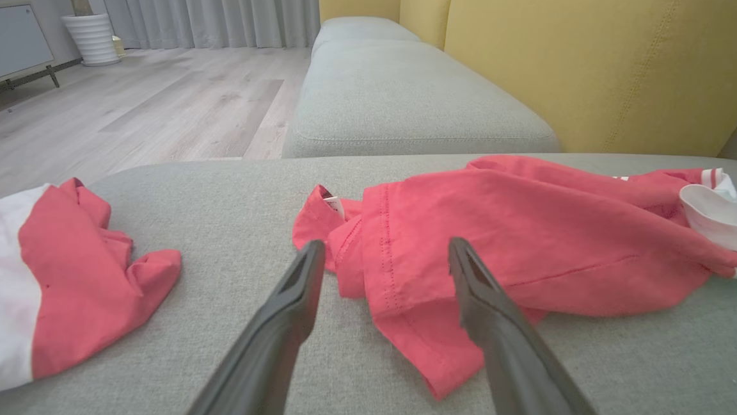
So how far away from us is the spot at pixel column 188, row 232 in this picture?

28.1 centimeters.

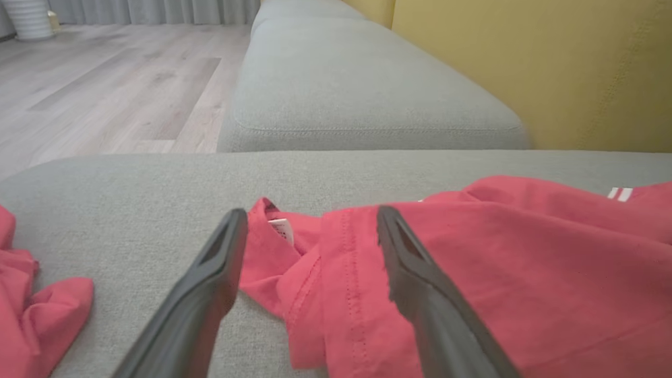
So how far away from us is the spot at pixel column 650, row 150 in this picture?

58.1 centimeters.

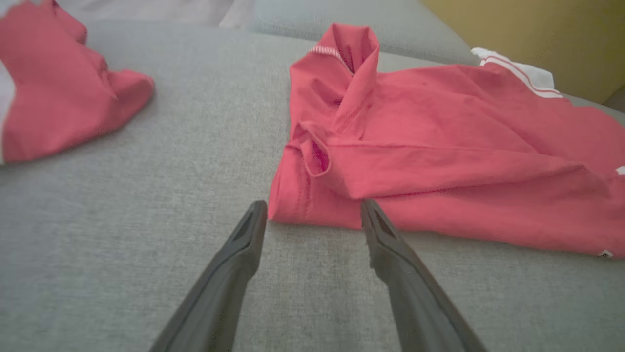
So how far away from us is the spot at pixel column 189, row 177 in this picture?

14.3 centimeters.

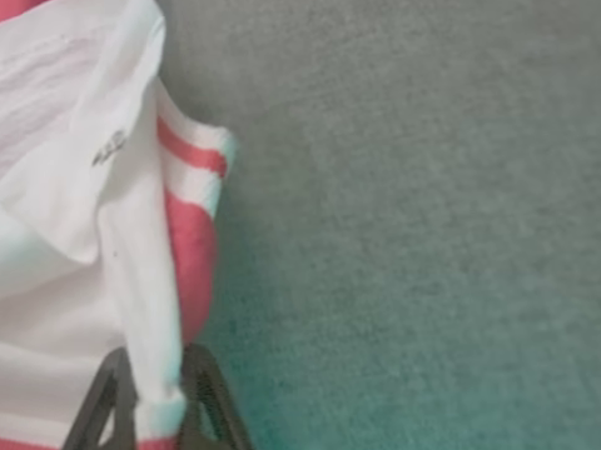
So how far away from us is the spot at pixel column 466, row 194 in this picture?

13.7 centimeters.

